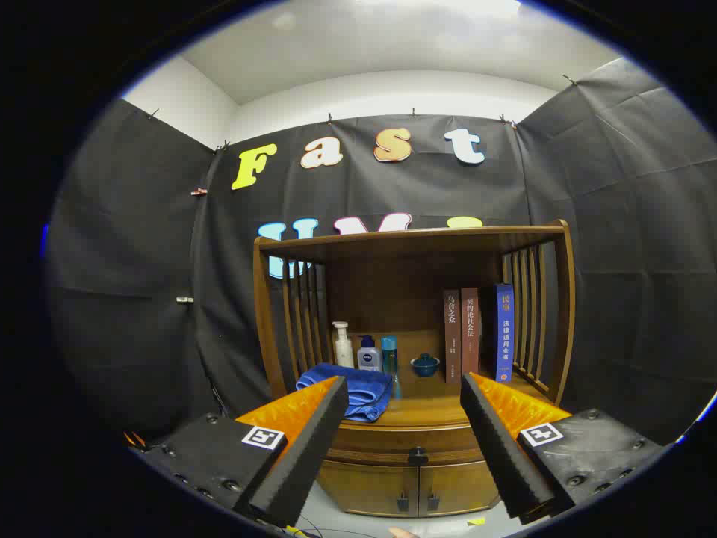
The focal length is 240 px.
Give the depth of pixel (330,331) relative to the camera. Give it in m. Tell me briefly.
Looking through the camera, pixel (330,331) is about 0.694 m away.
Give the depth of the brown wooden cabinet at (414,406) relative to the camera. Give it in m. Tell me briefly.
Looking through the camera, the brown wooden cabinet at (414,406) is about 0.409 m away.
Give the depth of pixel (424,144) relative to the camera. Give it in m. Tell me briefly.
Looking through the camera, pixel (424,144) is about 1.053 m away.
